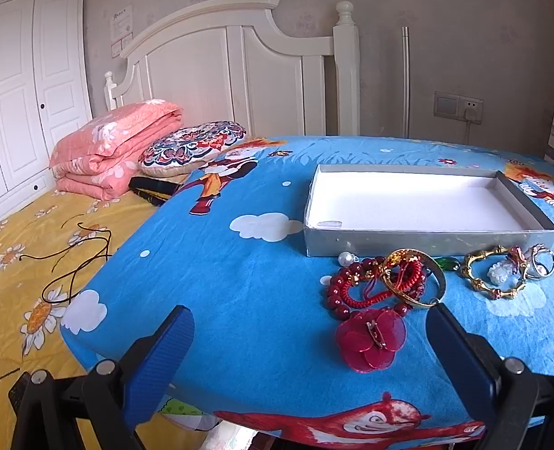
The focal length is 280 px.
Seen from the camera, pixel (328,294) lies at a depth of 22 cm.
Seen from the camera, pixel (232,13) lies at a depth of 87 cm.
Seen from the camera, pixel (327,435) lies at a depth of 15 cm.
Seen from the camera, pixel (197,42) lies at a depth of 101 cm.
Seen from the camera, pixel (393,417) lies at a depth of 13 cm.
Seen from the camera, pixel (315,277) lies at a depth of 25 cm.
